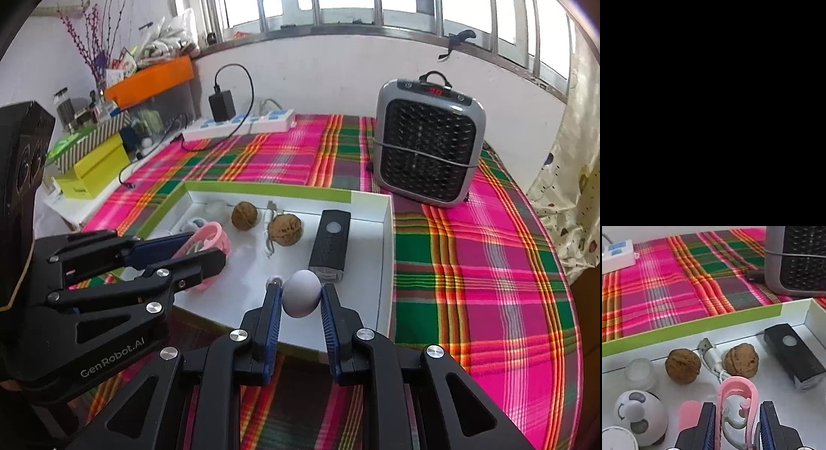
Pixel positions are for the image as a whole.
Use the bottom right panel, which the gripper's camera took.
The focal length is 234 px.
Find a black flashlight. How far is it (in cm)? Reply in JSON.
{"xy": [794, 363], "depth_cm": 18.7}
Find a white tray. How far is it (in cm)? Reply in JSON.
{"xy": [817, 315], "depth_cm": 22.7}
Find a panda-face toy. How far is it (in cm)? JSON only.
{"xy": [640, 417], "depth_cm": 14.6}
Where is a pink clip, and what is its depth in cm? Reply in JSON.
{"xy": [740, 391], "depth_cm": 12.2}
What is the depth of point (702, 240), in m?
0.428
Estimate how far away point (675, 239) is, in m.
0.428
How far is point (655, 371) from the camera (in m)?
0.182
